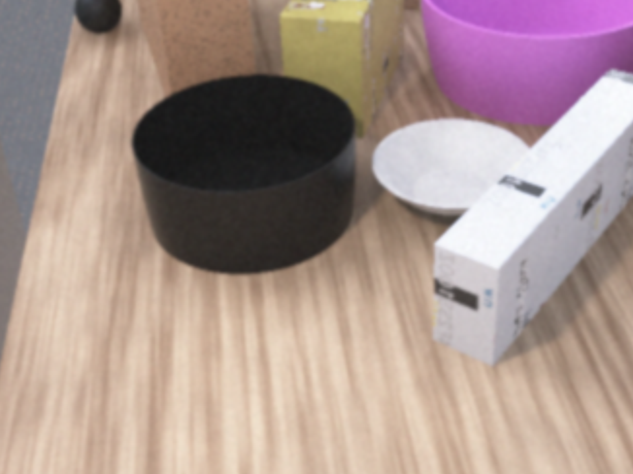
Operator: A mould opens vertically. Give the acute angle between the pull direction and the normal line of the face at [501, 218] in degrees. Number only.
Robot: 0
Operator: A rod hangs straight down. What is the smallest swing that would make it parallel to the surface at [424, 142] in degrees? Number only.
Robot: 46
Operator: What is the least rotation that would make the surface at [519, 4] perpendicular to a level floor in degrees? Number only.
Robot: 12
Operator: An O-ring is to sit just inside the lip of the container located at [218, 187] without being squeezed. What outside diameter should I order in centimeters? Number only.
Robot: 13.0
